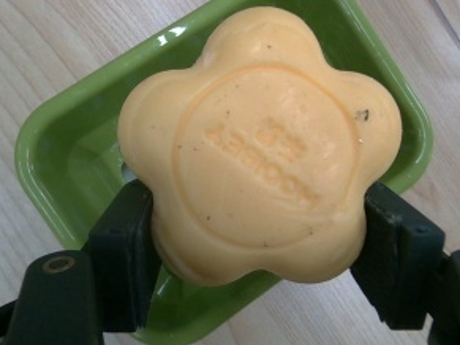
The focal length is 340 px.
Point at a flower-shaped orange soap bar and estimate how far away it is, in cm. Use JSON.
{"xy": [258, 132], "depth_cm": 6.5}
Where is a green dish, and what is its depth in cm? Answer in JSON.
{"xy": [68, 159], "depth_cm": 12.2}
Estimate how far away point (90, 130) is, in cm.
12.5
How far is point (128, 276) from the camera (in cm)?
6.6
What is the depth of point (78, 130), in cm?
11.9
